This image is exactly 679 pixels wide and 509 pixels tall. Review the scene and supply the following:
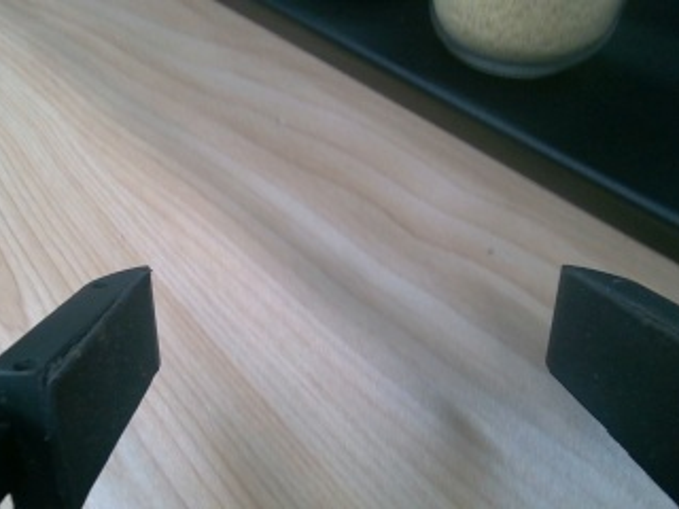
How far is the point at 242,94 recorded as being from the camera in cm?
18.3

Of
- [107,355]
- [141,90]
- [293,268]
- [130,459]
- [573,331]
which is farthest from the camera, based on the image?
[141,90]

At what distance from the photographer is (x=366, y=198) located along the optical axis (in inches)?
6.13

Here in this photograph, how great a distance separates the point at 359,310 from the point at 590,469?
2.65 inches

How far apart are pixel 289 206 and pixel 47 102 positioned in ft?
0.372

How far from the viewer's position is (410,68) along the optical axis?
6.98 inches

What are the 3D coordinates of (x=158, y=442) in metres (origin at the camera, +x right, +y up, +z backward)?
(-0.047, -0.048, -0.115)

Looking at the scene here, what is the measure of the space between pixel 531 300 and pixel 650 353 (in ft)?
0.212

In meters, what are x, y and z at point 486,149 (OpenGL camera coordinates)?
(0.053, 0.038, -0.171)

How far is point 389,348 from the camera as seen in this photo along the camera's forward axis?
5.01 inches

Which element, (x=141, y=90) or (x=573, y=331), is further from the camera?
(x=141, y=90)

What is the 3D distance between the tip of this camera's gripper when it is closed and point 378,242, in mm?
37

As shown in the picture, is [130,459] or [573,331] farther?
[130,459]

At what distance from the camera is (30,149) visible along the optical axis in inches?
6.44

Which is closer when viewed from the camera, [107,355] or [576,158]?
[107,355]

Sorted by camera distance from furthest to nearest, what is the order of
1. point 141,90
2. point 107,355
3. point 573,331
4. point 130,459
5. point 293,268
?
point 141,90 → point 293,268 → point 130,459 → point 573,331 → point 107,355

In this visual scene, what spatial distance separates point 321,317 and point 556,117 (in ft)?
0.356

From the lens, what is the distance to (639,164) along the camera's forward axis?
0.156 metres

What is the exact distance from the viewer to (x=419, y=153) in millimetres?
168

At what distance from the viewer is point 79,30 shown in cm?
20.5

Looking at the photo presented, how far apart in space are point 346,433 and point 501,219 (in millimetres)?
84

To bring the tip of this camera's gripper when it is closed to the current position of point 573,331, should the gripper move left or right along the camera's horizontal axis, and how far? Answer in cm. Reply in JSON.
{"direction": "right", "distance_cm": 4.3}

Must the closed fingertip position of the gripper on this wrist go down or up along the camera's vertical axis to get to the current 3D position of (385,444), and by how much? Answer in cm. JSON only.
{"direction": "down", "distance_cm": 4.1}

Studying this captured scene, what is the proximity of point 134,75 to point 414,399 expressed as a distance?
0.170 meters

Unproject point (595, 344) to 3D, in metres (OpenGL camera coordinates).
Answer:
(0.045, -0.016, -0.085)

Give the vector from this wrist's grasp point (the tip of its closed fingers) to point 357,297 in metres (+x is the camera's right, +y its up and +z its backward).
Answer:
(0.004, -0.006, -0.023)

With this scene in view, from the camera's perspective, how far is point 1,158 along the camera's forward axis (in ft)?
0.525
